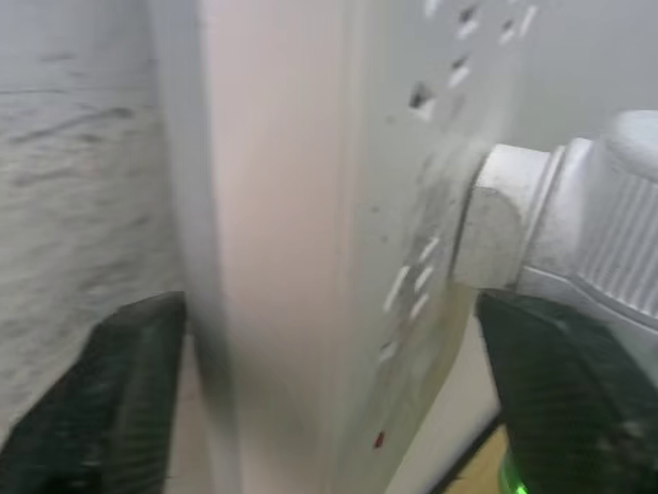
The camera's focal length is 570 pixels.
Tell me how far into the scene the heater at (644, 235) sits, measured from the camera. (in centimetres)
8.5

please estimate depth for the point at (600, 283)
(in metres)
0.089

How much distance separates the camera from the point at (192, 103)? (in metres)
0.067

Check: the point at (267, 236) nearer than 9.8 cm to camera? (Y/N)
Y.

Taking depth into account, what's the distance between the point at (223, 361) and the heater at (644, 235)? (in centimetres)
6.4

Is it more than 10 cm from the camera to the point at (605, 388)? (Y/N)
N.

